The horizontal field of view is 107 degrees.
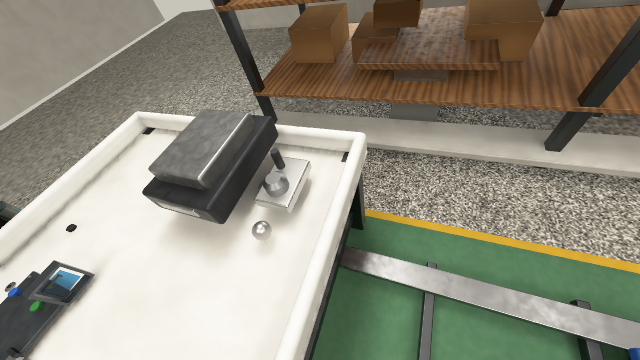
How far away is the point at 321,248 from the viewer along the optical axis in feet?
2.885

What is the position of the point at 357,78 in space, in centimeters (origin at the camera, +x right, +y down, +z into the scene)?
(32.8, -88.8, 210.3)

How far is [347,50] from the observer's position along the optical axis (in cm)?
244.8

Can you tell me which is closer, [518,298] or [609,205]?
[518,298]

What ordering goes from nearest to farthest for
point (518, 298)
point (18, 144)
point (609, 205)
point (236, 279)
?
point (236, 279) < point (518, 298) < point (609, 205) < point (18, 144)

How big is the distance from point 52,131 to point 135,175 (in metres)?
3.908

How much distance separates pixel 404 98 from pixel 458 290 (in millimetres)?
1339

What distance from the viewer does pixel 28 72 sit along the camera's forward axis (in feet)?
14.855

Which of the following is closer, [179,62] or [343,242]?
[343,242]

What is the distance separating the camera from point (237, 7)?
66.22 inches

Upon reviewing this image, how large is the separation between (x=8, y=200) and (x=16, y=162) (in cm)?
90.6

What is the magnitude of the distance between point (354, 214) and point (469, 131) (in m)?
1.241

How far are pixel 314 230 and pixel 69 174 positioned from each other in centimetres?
157.4

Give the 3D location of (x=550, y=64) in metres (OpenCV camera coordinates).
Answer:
(1.683, -0.843, 1.755)

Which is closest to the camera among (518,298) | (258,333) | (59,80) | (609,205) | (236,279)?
(258,333)

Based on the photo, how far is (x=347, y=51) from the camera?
7.988 ft

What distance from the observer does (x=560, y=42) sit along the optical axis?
189.2 cm

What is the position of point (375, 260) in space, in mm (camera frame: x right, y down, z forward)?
(365, 530, 1581)

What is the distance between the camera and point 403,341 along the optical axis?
1.397 meters

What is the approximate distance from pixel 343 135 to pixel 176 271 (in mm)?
1003

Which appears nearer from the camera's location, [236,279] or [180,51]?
[236,279]

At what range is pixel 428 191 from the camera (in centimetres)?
196.5

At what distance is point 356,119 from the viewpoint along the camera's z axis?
93.07 inches
